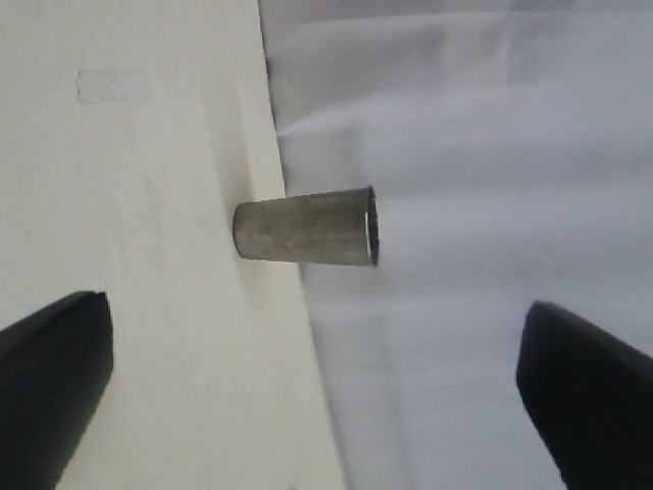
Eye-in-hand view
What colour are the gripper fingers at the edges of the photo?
Black
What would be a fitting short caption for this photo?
Lone metal tumbler between gripper fingers
Determine the distance from the cup at (307,228) to pixel (246,312).
4.7 inches
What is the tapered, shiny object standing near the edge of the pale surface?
It is a metal cup.
Depth-wise, how much farther is pixel (499,315) than the cup at (307,228)?
8.6 inches
